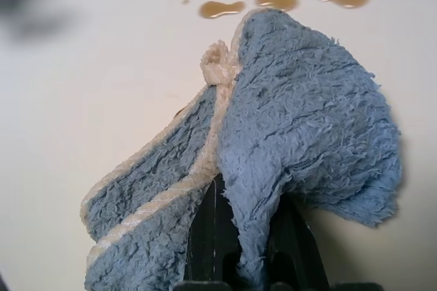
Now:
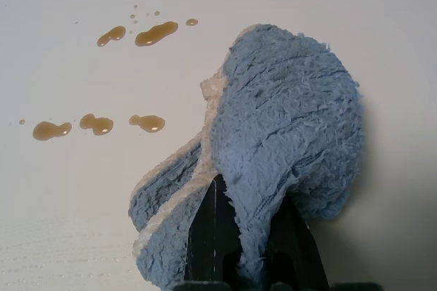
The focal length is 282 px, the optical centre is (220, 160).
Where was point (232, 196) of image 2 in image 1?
moved
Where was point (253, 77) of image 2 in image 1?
moved
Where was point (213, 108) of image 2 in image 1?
moved
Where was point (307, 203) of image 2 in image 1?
on the gripper
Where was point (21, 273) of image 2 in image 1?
hidden
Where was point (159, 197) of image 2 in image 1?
moved
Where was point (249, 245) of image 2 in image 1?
moved
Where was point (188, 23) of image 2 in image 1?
out of view
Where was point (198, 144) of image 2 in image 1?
moved
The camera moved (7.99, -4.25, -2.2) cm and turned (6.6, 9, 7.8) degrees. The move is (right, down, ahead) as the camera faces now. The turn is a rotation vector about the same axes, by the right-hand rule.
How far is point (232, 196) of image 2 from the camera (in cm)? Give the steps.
Match in image 1: it moved, so can't triangulate
Depth ≈ 9.0 cm
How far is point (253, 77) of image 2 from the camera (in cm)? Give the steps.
Match in image 1: it moved, so can't triangulate
Depth ≈ 10.1 cm
